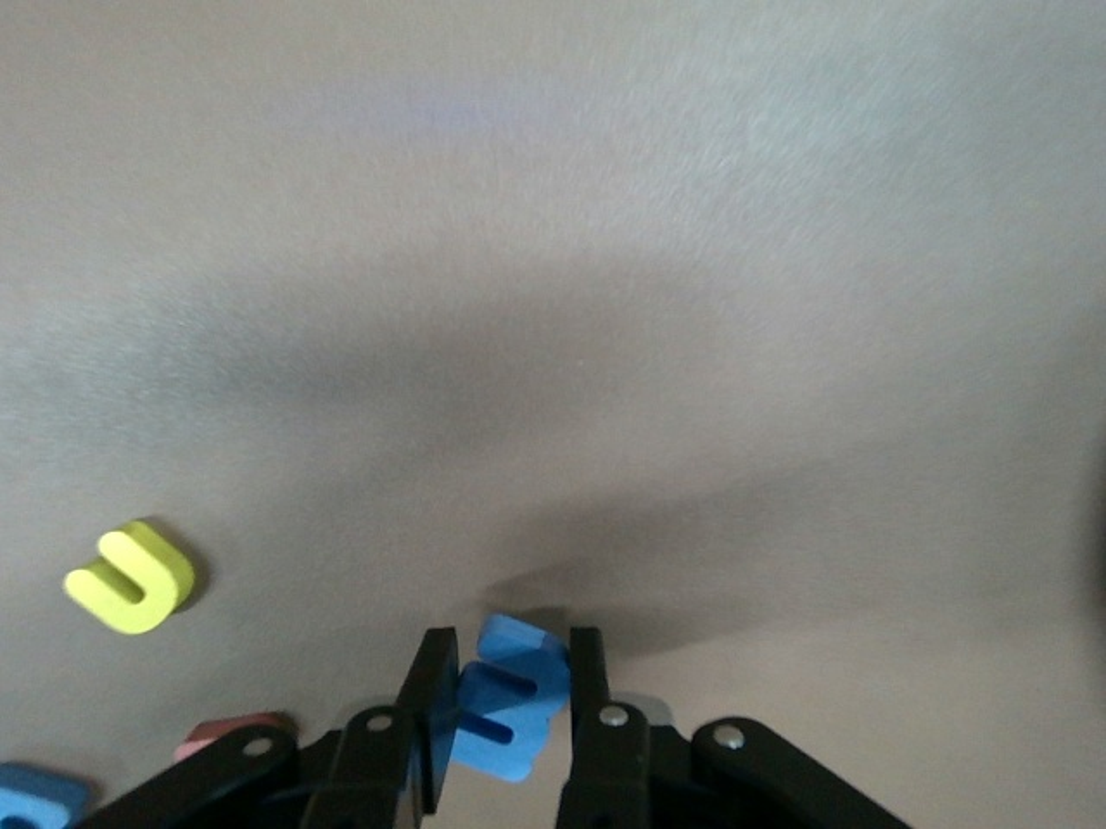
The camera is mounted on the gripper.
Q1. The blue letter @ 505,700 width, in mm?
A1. 23 mm.

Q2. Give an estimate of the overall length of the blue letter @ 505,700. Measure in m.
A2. 0.036 m.

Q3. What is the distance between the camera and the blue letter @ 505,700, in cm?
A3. 15.0 cm.

